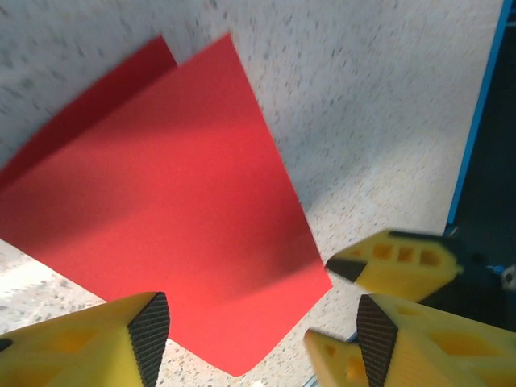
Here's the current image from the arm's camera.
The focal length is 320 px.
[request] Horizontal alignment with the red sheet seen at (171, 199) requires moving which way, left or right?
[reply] Left
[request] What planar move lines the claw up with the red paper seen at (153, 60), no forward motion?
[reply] Left 0.046 meters / up 0.063 meters
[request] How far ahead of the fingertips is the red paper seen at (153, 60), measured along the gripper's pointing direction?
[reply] Approx. 0.073 meters
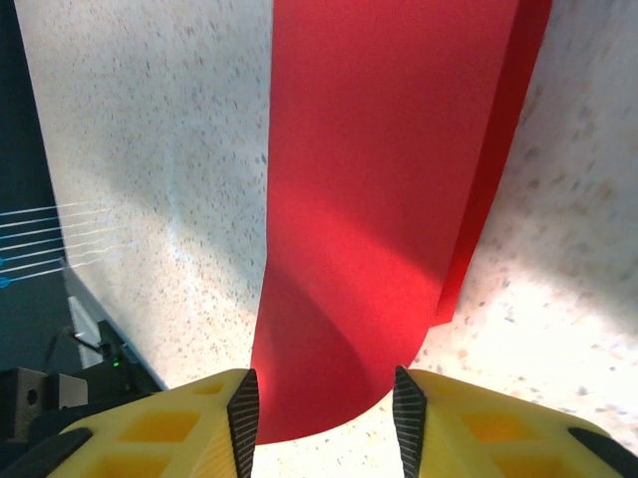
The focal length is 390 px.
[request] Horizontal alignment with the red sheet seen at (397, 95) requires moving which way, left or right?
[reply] Right
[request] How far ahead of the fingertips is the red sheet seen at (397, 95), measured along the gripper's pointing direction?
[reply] Approx. 0.064 meters
